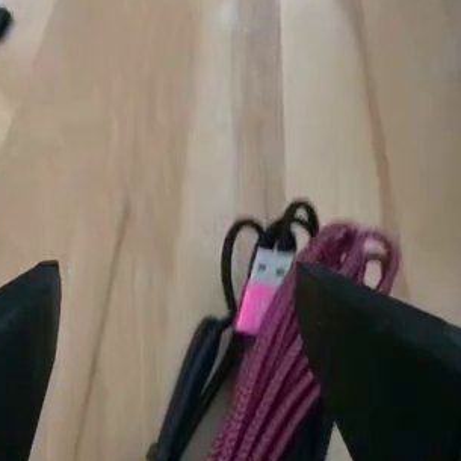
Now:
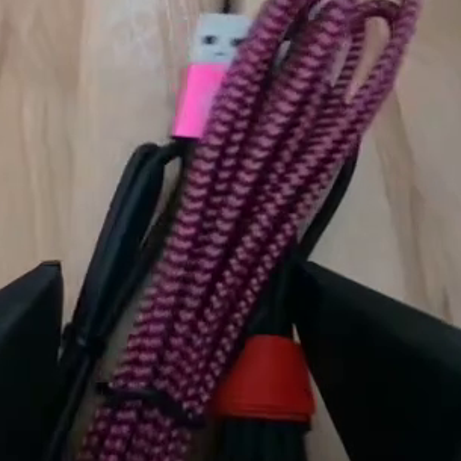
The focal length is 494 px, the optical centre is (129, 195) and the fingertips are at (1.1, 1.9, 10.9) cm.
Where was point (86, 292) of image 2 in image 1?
[167, 422]
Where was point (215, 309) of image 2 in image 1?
[258, 452]
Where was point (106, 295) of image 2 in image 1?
[179, 429]
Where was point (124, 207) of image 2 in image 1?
[194, 362]
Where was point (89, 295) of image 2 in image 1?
[169, 425]
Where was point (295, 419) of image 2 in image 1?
out of view
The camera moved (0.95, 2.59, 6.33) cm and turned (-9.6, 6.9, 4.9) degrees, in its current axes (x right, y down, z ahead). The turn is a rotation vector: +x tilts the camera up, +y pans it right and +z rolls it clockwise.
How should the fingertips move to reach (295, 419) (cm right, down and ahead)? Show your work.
Same point in image 1: out of view, so can't triangulate
Depth ≈ 9.3 cm
Right of the camera = (x - centre x) × depth / focal length = (295 - 129) × 9.3 / 494 = 3.1 cm
Down from the camera = (y - centre y) × depth / focal length = (419 - 195) × 9.3 / 494 = 4.2 cm
Offset = (right, down, depth) - fingertips = (3.1, 4.2, 9.3) - (1.1, 1.9, 10.9) = (2.0, 2.3, -1.6) cm
Would the fingertips close on that exact spot? maybe
